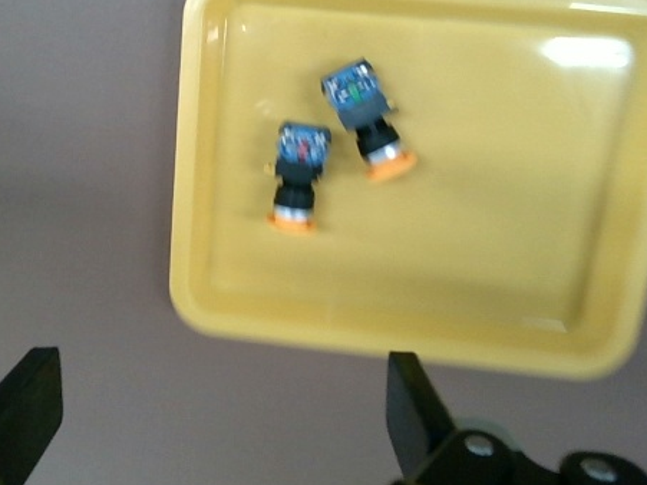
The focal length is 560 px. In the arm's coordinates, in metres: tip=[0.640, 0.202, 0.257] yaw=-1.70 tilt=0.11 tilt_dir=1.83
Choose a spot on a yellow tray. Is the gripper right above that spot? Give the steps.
Yellow tray: at (544, 98)
Spot straight below the gripper: (281, 194)
Gap right in the image: about 0.184 m
Gap up in the image: about 0.064 m
Image right, in the arm's axes = (cos(yaw), sin(yaw)) = (cos(-1.70), sin(-1.70)) = (-0.129, -0.992)
Image up, in the arm's axes = (-sin(yaw), cos(yaw)) = (0.992, -0.129)
Move = gap right * image right + gap up * image up = 0.184 * (-0.129, -0.992) + 0.064 * (0.992, -0.129) = (0.040, -0.191) m
Target = tip + move = (0.640, 0.202) + (0.040, -0.191) = (0.680, 0.011) m
Distance to move = sqrt(0.040^2 + (-0.191)^2) = 0.195 m
Lined up (within 0.02 m)? 0.195 >= 0.02, so no
